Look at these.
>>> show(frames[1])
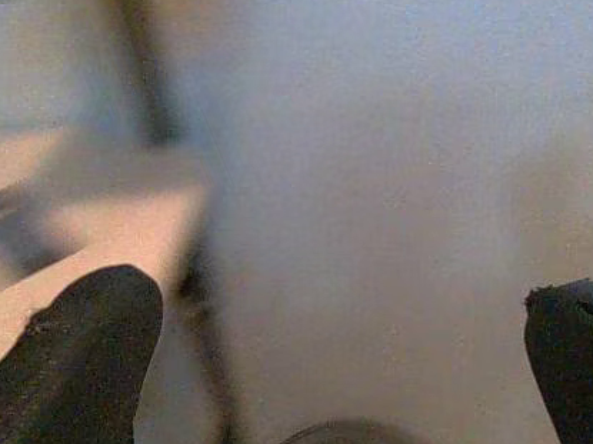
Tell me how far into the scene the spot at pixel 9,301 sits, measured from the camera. Looks like 14.8 inches.
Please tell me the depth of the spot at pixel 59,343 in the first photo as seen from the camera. 2.7 inches or so.
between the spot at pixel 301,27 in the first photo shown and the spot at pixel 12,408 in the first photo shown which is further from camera The spot at pixel 301,27 in the first photo shown sits farther back.
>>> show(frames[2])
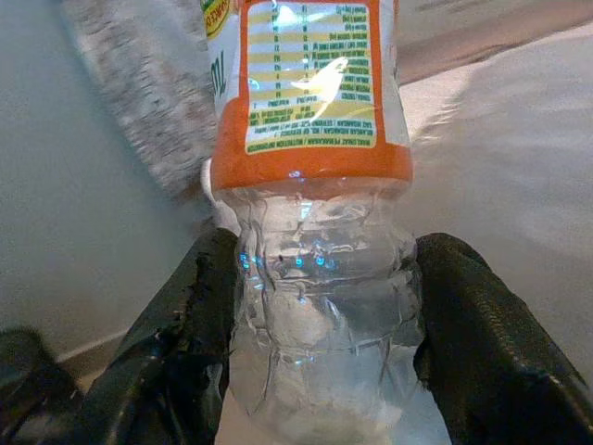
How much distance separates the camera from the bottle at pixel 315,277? Its depth is about 3.1 inches.
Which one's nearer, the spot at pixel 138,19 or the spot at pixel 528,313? I'd say the spot at pixel 528,313.
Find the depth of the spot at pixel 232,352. It's about 3.4 inches away.
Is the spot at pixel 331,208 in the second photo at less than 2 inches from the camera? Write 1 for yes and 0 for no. 0
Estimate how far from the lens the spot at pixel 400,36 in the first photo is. Somewhere near 18.7 inches.
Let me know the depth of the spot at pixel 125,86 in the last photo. 25.1 inches, roughly.
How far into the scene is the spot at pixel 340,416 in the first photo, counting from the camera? I'd say 30.9 inches.
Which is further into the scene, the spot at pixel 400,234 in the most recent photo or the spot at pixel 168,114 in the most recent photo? the spot at pixel 168,114 in the most recent photo
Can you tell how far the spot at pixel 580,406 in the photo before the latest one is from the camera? Maybe 3.2 inches.
